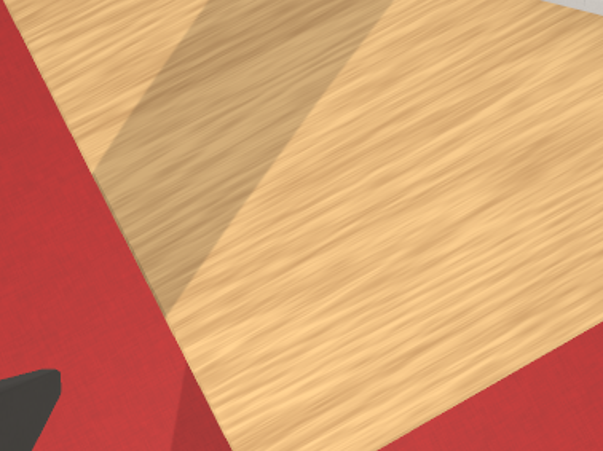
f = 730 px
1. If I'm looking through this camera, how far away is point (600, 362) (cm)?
126.5 cm
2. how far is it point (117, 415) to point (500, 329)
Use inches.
42.5 in
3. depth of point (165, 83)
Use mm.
418 mm
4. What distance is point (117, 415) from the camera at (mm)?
1334 mm
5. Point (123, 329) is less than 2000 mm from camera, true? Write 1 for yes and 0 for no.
1
